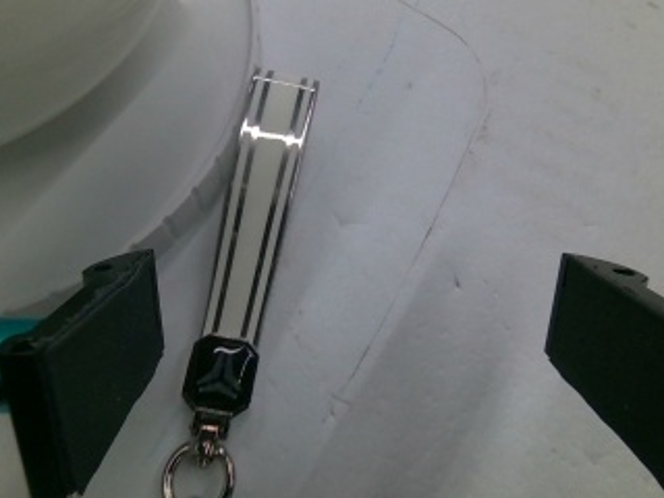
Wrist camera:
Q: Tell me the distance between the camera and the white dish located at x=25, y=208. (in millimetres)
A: 100mm
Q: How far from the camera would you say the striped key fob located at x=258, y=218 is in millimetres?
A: 110mm
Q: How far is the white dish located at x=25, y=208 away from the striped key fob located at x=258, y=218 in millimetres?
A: 54mm
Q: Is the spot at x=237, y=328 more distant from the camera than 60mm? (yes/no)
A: Yes
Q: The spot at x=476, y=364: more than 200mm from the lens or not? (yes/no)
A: No
